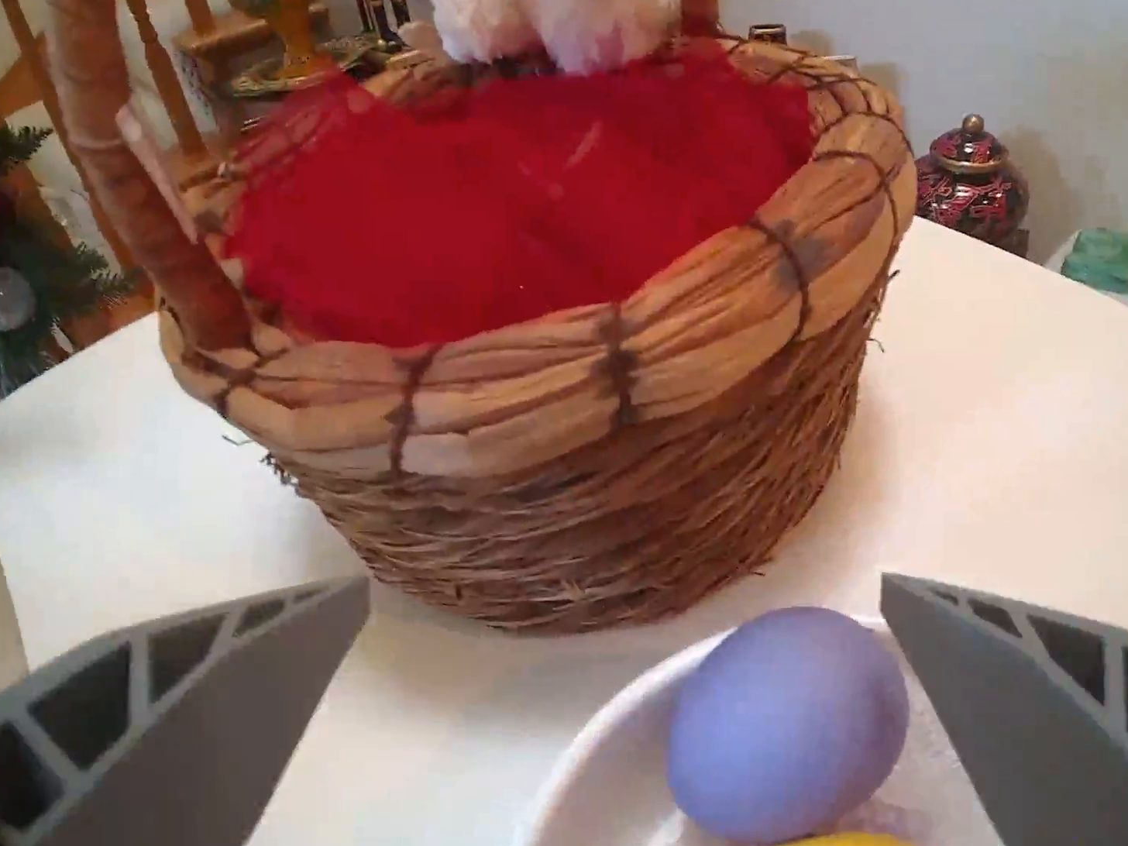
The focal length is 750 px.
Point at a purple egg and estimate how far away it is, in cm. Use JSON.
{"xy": [786, 734], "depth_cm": 13.3}
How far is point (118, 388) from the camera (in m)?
0.37
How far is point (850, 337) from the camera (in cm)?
19.6
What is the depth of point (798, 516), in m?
0.25
